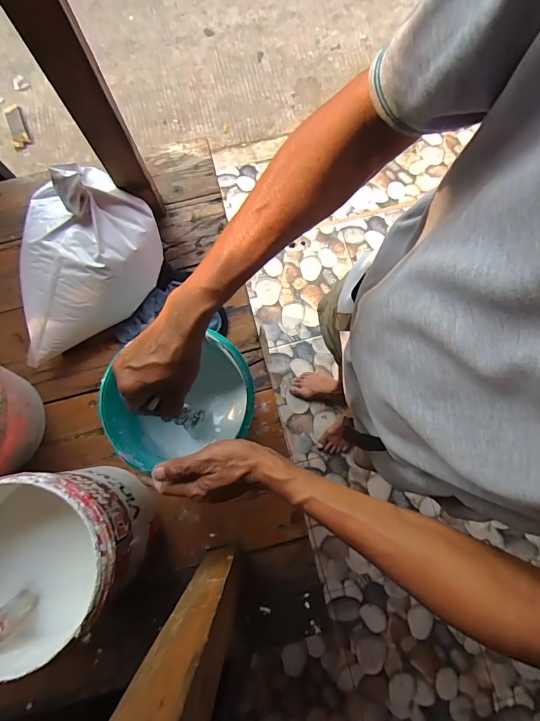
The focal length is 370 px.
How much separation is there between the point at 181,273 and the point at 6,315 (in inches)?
11.30

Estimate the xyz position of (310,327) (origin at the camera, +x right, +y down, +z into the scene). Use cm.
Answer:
(14.9, -12.0, 136.5)

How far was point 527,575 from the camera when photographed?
26.8 cm

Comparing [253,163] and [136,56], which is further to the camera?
[136,56]

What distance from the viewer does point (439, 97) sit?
22.8 centimetres

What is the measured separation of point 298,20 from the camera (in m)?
1.764

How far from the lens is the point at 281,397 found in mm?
1312

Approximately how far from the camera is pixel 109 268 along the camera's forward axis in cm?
51.7

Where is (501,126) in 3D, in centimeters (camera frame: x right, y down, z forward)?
(14.4, -14.6, 23.3)

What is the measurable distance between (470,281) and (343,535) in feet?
0.744

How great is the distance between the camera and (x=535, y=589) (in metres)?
0.257

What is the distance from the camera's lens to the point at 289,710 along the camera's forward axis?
1.164 meters

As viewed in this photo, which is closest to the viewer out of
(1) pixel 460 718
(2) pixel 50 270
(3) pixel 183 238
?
(2) pixel 50 270

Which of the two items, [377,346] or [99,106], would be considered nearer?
[377,346]

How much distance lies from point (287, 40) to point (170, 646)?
7.408 ft

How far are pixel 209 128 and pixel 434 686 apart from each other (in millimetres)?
2270

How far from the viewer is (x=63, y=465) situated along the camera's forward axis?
21.73 inches

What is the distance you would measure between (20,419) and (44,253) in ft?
0.750

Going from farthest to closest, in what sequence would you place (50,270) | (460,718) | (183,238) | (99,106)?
(460,718)
(183,238)
(50,270)
(99,106)

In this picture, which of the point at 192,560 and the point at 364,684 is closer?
the point at 192,560

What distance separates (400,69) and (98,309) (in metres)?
0.463

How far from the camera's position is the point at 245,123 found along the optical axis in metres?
1.681

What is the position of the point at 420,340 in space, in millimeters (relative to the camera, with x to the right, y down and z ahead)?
(117, -15, 291)
